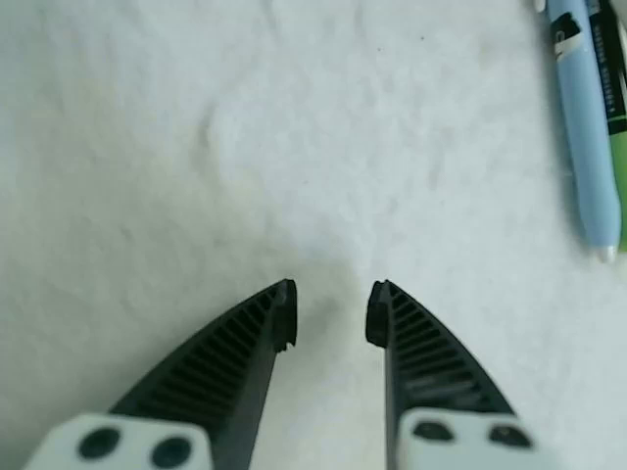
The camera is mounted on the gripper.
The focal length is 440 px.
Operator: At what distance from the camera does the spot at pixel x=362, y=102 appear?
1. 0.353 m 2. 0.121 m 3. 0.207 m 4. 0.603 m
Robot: 3
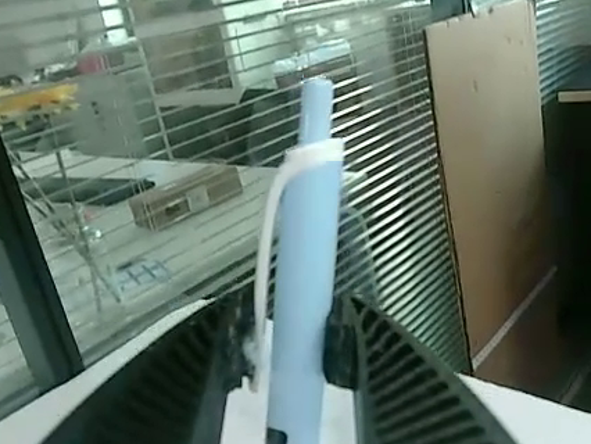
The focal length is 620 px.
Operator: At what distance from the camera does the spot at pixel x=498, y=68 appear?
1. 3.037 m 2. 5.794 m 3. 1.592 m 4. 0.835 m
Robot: 3
